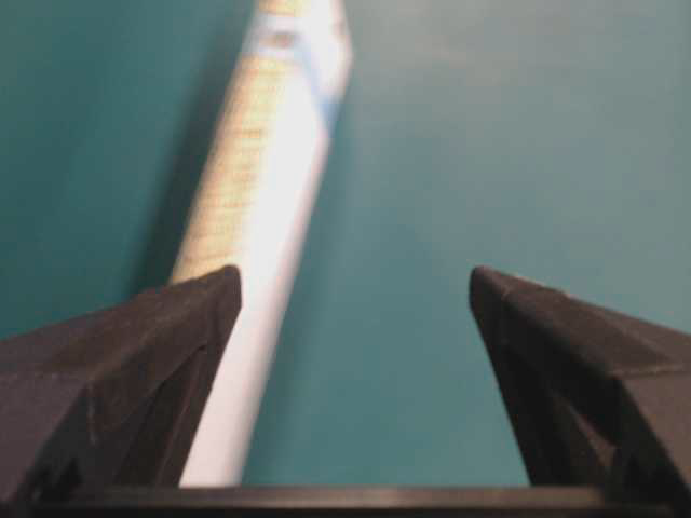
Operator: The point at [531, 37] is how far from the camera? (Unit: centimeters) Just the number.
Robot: 27.2
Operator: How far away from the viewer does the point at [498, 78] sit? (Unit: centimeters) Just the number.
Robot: 27.0
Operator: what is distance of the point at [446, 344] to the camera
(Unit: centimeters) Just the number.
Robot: 25.1
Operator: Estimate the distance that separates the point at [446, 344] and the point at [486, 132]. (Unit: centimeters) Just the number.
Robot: 8.4
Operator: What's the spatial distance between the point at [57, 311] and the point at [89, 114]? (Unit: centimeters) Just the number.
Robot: 8.3
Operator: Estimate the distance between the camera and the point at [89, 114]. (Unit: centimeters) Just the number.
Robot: 28.6
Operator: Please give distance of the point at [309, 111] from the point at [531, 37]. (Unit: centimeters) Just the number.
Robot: 9.7
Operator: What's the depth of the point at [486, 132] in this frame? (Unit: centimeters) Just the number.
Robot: 26.6
